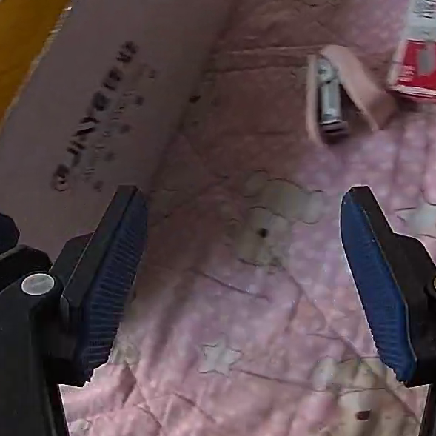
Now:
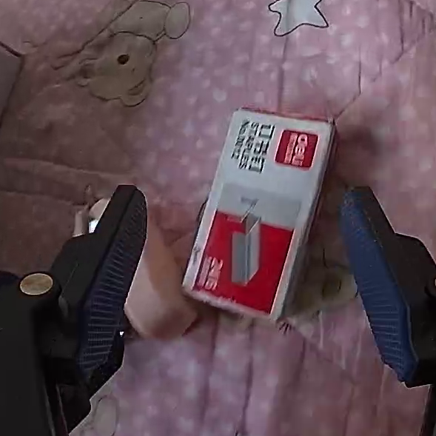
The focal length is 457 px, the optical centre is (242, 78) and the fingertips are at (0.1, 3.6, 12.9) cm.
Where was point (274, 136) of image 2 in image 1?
out of view
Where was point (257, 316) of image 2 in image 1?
[434, 98]
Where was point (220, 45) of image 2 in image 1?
out of view
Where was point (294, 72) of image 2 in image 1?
out of view
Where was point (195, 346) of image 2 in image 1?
[391, 133]
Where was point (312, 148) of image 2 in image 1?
out of view
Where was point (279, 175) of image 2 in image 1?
out of view
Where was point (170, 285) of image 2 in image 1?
[380, 84]
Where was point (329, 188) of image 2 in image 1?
out of view
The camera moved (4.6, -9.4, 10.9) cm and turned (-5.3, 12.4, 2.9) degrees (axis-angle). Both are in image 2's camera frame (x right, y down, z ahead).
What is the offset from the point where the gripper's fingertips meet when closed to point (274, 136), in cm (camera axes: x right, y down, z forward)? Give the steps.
Same point in image 1: out of view, so can't triangulate
Estimated depth ≈ 15.4 cm
Right of the camera = (x − centre x) × depth / focal length = (274 − 242) × 15.4 / 457 = 1.1 cm
Down from the camera = (y − centre y) × depth / focal length = (136 − 78) × 15.4 / 457 = 2.0 cm
From the fingertips = (right, down, depth) − fingertips = (1.1, 2.0, 15.4) − (0.1, 3.6, 12.9) = (1.0, -1.6, 2.5) cm
Between the fingers? no
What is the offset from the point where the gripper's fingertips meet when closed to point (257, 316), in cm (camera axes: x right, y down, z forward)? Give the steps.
Same point in image 1: (434, 98)
Lens distortion: too large to triangulate
Estimated depth ≈ 13.2 cm
Right of the camera ≈ 0.5 cm
Down from the camera ≈ 7.6 cm
From the fingertips = (right, down, depth) − fingertips = (0.5, 7.6, 13.2) − (0.1, 3.6, 12.9) = (0.4, 4.0, 0.3) cm
Between the fingers? no
